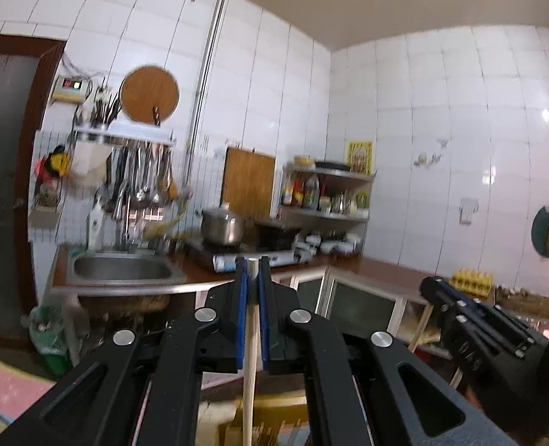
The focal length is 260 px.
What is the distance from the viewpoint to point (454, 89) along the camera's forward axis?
1448mm

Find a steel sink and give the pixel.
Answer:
[121,270]

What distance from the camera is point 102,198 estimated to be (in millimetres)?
1171

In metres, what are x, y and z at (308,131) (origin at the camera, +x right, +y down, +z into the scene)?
(0.312, -0.801, 2.211)

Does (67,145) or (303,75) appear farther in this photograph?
(303,75)

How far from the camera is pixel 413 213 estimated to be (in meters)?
1.79

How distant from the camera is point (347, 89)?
2.19 meters

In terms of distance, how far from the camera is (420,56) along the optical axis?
161.2 cm

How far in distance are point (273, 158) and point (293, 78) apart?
77.2 cm

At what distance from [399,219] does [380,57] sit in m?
1.46

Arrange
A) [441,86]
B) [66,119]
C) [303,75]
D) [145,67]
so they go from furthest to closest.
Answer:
1. [303,75]
2. [441,86]
3. [145,67]
4. [66,119]

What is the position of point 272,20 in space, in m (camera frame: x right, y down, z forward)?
(0.024, -1.713, 1.738)

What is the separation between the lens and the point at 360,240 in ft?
6.74

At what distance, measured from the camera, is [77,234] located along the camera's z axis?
1133 mm

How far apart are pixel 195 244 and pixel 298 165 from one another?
3.445 feet

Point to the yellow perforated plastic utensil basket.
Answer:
[273, 435]

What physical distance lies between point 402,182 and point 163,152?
5.608ft

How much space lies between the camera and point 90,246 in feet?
3.73

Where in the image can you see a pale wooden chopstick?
(249, 389)

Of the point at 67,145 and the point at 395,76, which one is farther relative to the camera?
the point at 395,76
